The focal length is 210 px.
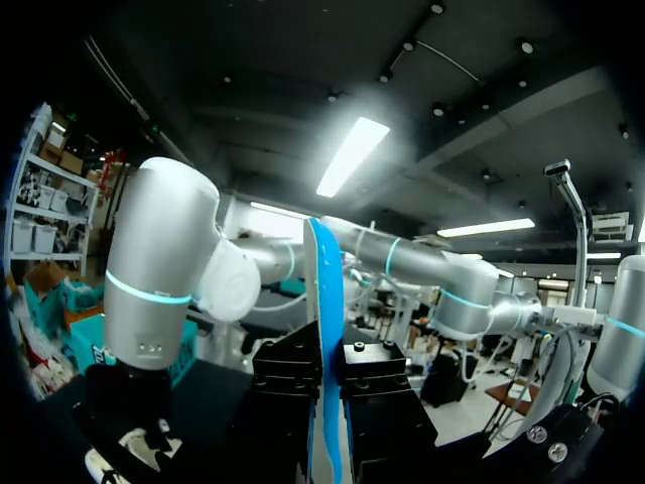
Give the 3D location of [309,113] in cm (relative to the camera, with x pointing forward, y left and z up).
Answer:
(226.6, 22.6, 166.2)

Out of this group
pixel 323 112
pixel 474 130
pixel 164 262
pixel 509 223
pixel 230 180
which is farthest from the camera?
pixel 230 180

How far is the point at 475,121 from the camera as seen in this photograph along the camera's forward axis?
1317mm

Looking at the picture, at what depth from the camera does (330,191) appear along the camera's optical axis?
10.503 feet

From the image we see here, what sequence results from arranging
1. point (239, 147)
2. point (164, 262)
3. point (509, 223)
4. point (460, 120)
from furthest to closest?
point (239, 147) > point (509, 223) > point (460, 120) > point (164, 262)

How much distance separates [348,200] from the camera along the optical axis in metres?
4.378

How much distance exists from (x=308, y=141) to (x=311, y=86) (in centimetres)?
103.0

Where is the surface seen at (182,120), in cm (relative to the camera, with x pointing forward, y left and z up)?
(231.1, 227.6, 199.0)

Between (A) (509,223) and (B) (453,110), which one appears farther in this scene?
(A) (509,223)

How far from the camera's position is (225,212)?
4.417 metres

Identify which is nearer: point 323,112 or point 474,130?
point 474,130

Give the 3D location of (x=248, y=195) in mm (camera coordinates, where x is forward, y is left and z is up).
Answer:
(4401, 1766, 1160)

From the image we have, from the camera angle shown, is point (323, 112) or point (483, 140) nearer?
point (483, 140)

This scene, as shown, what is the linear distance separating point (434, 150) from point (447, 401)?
2319mm

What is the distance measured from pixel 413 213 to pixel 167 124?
4.850m

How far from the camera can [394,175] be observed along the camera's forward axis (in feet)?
9.241

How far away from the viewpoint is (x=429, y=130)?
1.997 metres

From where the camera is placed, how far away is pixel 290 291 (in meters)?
2.923

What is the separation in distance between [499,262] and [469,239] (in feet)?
6.218

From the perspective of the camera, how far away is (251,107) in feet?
7.480

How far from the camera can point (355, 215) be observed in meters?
4.695

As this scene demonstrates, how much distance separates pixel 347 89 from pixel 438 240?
3.820 metres

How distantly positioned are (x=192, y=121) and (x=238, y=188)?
78.70 inches
